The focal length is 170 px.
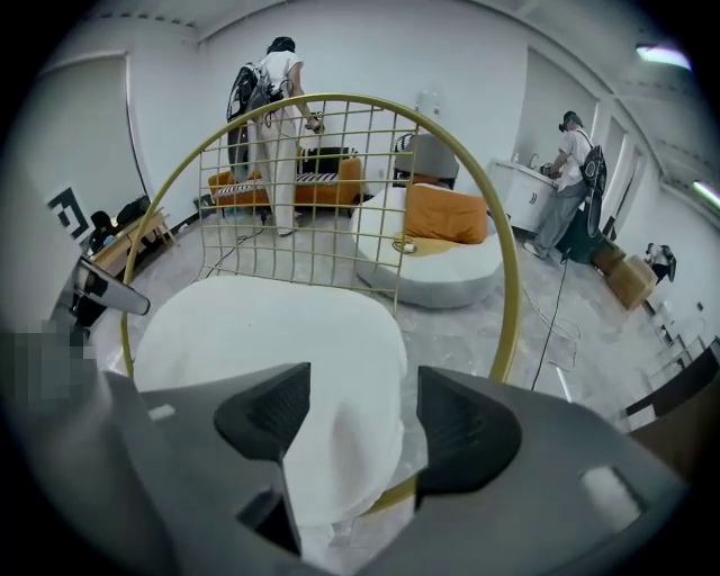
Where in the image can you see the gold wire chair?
[515,293]

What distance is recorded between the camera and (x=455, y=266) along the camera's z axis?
2.567 ft

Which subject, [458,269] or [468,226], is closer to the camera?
[458,269]

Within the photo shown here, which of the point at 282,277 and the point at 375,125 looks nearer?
the point at 282,277

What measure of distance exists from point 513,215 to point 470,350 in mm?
1909

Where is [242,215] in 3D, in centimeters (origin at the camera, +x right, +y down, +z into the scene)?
(-160.0, -89.7, 193.1)

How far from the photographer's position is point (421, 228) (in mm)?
1001

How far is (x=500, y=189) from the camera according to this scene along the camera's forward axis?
1521mm

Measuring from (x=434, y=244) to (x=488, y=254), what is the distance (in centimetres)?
31.2

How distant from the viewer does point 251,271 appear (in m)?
1.08

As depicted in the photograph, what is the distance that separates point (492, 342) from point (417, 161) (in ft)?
4.04

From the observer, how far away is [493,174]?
1.60 metres

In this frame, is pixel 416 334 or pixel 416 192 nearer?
pixel 416 334

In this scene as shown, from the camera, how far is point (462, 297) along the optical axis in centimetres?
77.0

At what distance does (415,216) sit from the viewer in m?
1.01

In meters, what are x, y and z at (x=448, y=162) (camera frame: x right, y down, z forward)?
(0.615, -0.842, 0.974)

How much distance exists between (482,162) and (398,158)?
1.43 metres

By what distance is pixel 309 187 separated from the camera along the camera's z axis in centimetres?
147.1
